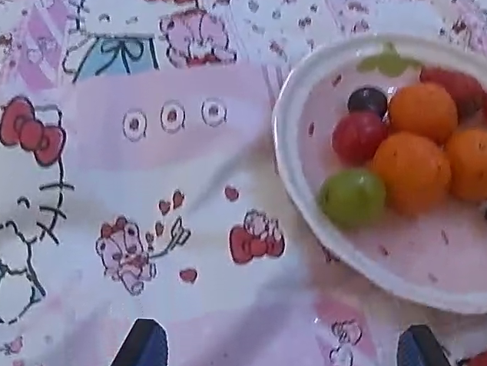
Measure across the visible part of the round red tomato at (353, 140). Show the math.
Real span ~ 3.2 cm
Opposite edges: (341, 159), (373, 113)
Apparent span = sqrt((373 - 341)**2 + (159 - 113)**2) = 56 px
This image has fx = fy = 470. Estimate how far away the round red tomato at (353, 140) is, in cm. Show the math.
Distance = focal length * real span / apparent span = 470 * 3.2 / 56 = 26.9 cm
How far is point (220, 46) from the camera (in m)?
0.278
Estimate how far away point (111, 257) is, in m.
0.224
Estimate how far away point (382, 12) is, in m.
0.321
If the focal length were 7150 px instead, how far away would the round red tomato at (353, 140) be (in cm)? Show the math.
Distance = focal length * real span / apparent span = 7150 * 3.2 / 56 = 408.6 cm
